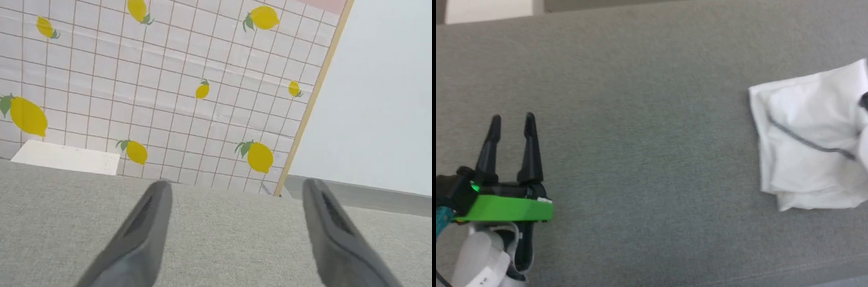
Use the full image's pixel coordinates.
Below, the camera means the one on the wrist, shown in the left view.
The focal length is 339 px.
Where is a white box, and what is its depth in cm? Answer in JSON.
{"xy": [67, 157], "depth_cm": 80.8}
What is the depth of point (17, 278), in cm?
22.2
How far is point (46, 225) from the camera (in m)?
0.277
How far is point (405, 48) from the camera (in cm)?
109.4
